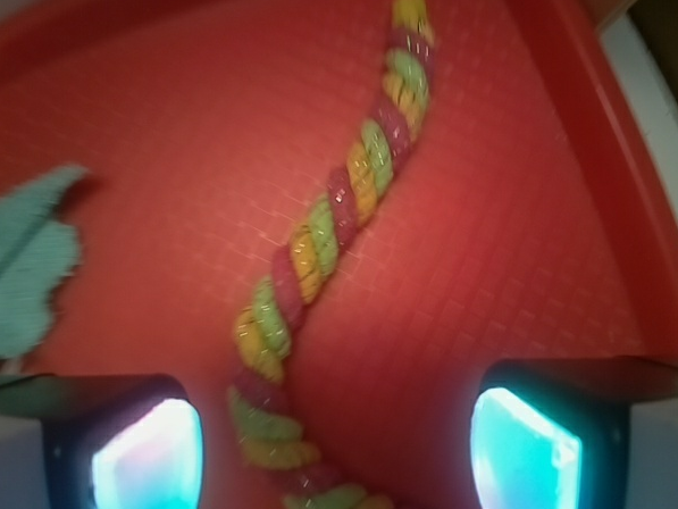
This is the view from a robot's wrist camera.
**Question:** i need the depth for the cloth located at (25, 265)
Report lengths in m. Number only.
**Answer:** 0.119

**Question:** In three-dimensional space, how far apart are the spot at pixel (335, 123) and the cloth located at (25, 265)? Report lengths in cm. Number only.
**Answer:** 12.0

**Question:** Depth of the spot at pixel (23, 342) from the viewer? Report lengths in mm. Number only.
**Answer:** 116

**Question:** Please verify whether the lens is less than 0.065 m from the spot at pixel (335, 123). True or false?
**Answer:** false

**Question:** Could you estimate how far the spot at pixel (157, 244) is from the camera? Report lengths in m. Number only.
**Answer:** 0.126

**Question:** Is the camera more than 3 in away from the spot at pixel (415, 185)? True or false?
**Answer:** true

